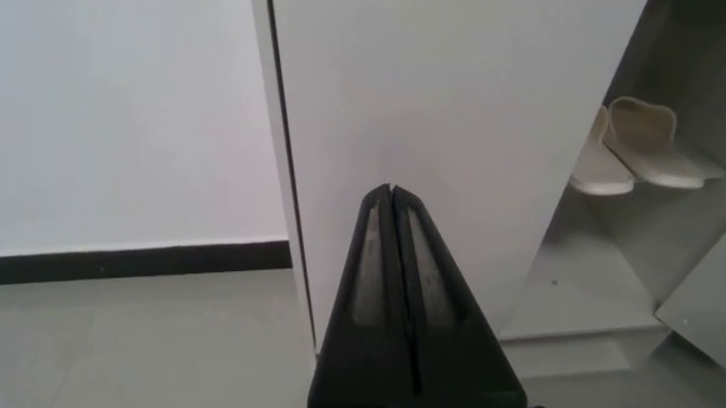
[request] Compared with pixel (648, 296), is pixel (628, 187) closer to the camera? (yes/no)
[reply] Yes.
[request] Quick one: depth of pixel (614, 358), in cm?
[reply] 64.7
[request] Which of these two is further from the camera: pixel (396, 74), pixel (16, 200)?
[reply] pixel (16, 200)
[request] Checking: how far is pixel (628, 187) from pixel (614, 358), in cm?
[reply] 37.6
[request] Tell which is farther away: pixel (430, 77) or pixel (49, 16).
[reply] pixel (49, 16)
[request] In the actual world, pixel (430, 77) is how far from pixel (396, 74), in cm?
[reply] 2.3
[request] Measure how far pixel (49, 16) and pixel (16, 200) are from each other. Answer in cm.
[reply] 31.6
